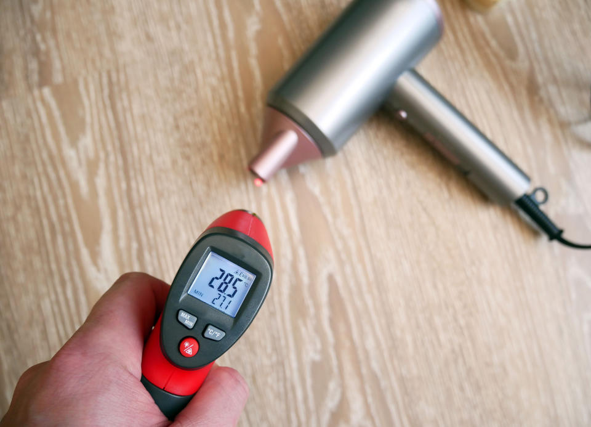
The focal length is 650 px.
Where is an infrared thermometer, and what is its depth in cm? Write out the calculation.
Location: (206, 308)
Endpoints: (156, 404), (256, 215)
Apparent span = sqrt((256 - 156)^2 + (404 - 215)^2) = 214 px
Physical span ≈ 13.8 cm
Depth = focal length * physical span / apparent span = 650 * 13.8 / 214 = 41.9 cm
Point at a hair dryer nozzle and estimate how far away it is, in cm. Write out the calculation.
Location: (282, 146)
Endpoints: (257, 175), (298, 126)
Apparent span = sqrt((298 - 257)^2 + (175 - 126)^2) = 64 px
Physical span ≈ 5.0 cm
Depth = focal length * physical span / apparent span = 650 * 5.0 / 64 = 50.8 cm
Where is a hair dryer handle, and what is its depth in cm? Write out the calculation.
Location: (457, 138)
Endpoints: (395, 83), (519, 196)
Apparent span = sqrt((519 - 395)^2 + (196 - 83)^2) = 168 px
Physical span ≈ 13.5 cm
Depth = focal length * physical span / apparent span = 650 * 13.5 / 168 = 52.2 cm
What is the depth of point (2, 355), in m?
0.506
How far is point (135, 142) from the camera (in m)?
0.537
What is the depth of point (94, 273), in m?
0.519
